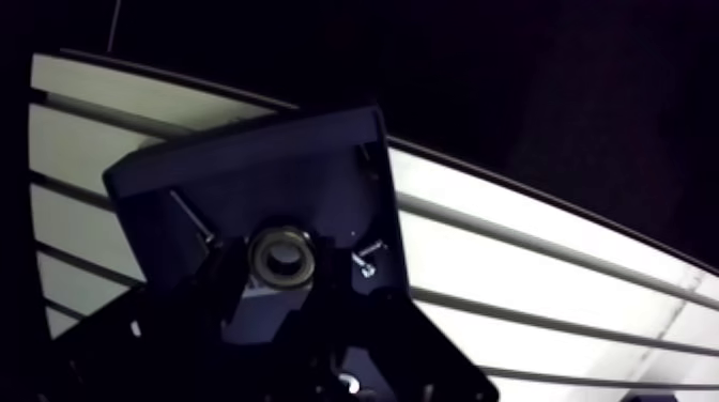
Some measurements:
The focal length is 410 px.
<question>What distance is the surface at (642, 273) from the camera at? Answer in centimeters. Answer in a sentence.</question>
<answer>That's 23.5 centimeters.</answer>
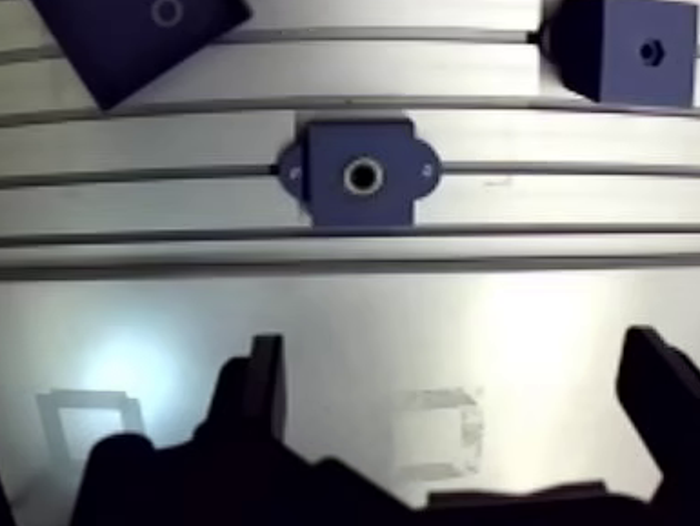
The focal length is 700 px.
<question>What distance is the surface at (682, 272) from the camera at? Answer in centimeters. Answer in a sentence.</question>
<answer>That's 54.8 centimeters.</answer>
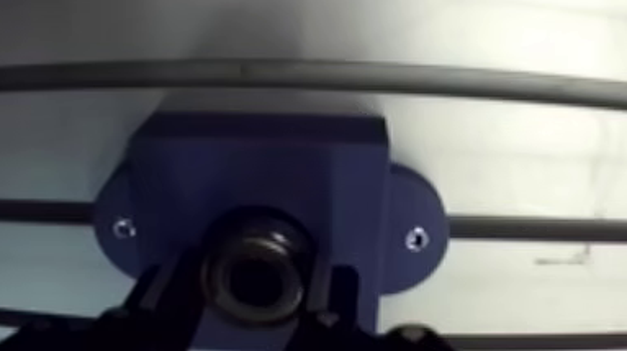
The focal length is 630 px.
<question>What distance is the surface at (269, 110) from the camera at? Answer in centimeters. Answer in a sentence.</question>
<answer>That's 19.6 centimeters.</answer>
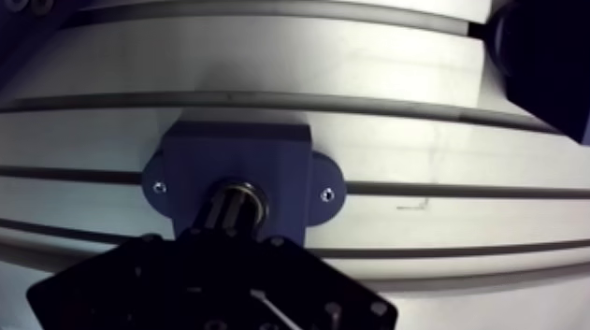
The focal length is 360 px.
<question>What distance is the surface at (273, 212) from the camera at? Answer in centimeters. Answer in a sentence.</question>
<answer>That's 18.6 centimeters.</answer>
